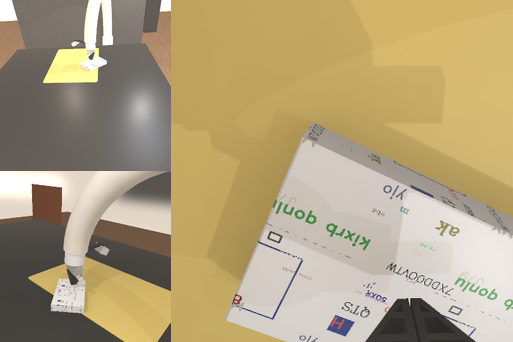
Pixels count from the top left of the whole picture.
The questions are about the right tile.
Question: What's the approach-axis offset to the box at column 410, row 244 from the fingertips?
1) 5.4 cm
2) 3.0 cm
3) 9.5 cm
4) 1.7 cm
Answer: 4) 1.7 cm

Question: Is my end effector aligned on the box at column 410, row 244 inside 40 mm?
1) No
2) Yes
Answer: 2) Yes

